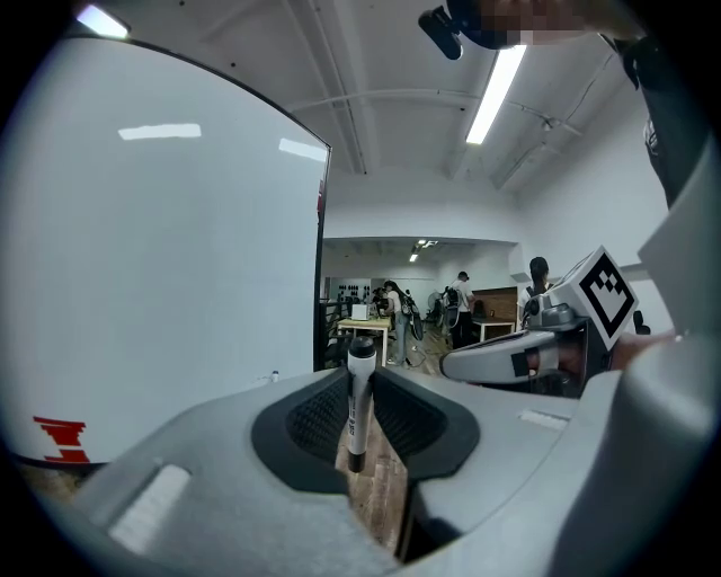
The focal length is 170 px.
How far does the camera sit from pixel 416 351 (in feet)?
11.590

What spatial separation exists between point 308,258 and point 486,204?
3313mm

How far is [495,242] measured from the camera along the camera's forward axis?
8.215 feet

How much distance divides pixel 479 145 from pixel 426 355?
382.9 centimetres

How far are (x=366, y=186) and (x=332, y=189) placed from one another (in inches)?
24.96

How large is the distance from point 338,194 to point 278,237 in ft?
9.618

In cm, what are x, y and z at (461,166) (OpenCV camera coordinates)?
(156.8, -186.4, 211.1)

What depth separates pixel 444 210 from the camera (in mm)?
2556

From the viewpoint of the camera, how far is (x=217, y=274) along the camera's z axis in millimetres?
276

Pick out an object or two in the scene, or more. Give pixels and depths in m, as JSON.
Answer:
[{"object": "black cap", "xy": [362, 347], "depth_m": 0.103}]

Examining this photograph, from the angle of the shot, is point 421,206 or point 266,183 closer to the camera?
point 266,183

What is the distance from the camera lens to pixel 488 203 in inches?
94.48

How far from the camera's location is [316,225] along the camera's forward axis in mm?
497

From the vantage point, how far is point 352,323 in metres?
2.701

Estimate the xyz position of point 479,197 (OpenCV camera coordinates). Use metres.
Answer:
(2.069, -1.530, 2.429)

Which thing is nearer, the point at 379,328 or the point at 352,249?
the point at 379,328

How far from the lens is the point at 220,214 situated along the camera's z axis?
0.893 feet

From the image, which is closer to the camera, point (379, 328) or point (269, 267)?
point (269, 267)
